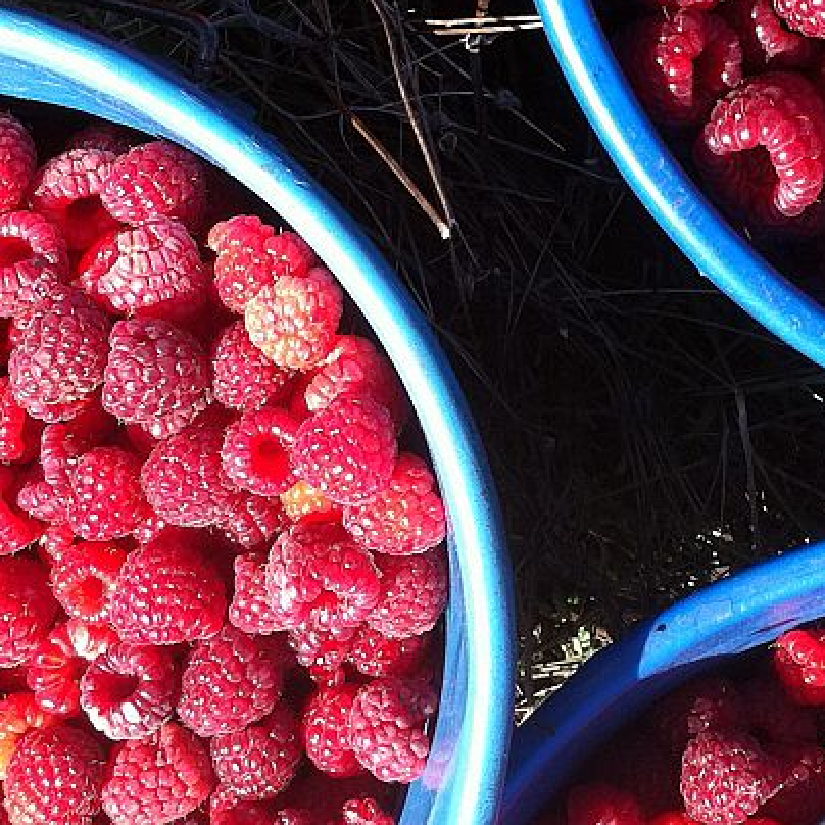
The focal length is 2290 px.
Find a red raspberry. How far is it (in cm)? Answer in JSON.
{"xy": [768, 148], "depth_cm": 33.4}
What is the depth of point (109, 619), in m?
0.354
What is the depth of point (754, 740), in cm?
37.1
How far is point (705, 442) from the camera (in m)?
0.435
